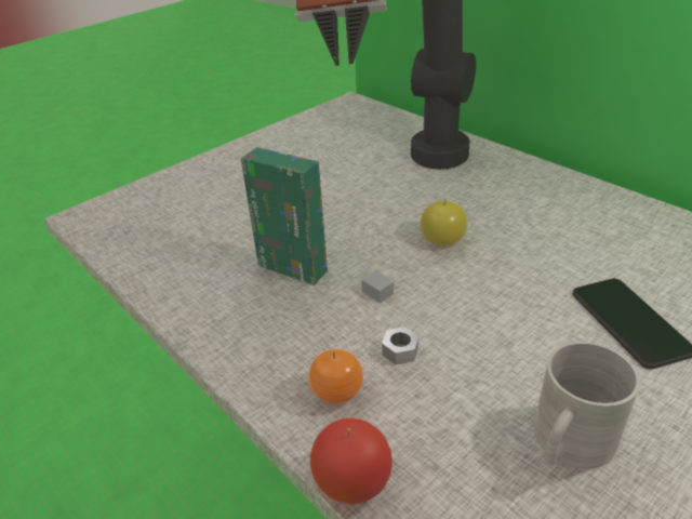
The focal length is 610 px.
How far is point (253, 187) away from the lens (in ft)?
2.596

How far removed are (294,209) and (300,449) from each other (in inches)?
11.69

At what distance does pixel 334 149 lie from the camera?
3.799 feet

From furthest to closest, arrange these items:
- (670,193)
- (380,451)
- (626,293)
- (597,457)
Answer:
(670,193) > (626,293) > (597,457) > (380,451)

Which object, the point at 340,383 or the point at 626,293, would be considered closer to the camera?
the point at 340,383

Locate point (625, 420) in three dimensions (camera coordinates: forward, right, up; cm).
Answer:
(56.8, 25.3, -14.5)

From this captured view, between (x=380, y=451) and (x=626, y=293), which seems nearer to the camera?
(x=380, y=451)

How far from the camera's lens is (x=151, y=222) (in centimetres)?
98.6

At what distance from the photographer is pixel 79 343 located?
1.826m

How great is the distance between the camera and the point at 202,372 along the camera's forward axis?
717mm

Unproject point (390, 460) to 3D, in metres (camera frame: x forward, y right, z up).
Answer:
(0.562, 0.041, -0.183)

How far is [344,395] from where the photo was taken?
0.645 m

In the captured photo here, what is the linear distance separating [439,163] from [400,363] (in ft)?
1.520

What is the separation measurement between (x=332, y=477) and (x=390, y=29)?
971 millimetres

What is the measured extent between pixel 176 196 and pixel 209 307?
1.031 ft

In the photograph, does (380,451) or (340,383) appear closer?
(380,451)

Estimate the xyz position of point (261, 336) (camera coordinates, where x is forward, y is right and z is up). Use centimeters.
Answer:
(76.2, -10.6, -9.6)

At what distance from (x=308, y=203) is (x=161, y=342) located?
258mm

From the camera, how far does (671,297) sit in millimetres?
787

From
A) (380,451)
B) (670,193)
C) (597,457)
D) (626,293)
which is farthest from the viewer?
(670,193)

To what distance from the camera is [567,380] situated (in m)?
0.634

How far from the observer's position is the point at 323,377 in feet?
2.105

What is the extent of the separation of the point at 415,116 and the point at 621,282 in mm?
597
